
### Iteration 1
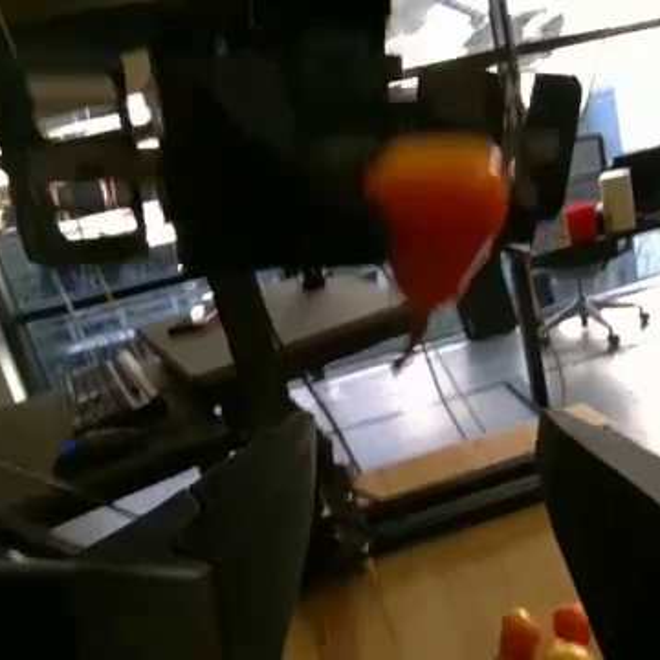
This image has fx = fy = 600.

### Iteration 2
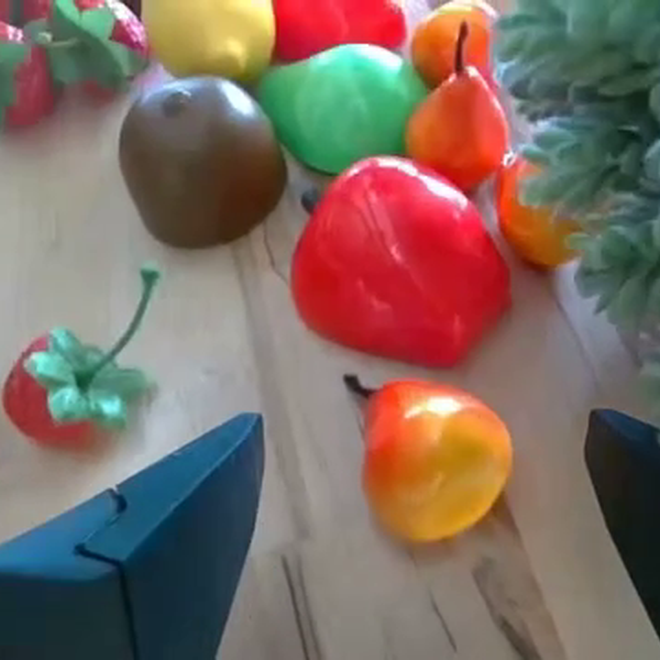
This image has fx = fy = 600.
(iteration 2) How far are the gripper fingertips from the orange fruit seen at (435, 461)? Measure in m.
0.008 meters
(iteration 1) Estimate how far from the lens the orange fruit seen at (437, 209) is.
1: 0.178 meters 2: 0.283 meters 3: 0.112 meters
3
